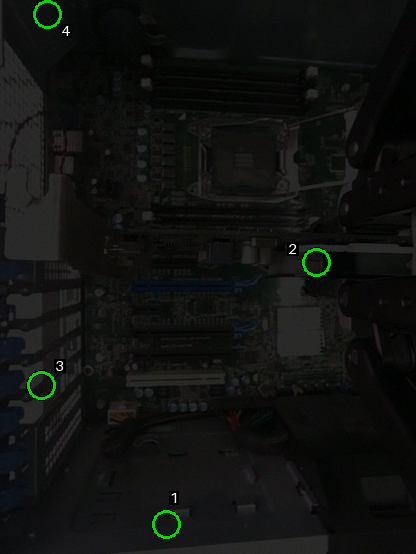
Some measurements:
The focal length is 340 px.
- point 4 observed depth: 212 mm
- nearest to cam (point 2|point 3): point 2
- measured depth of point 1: 184 mm
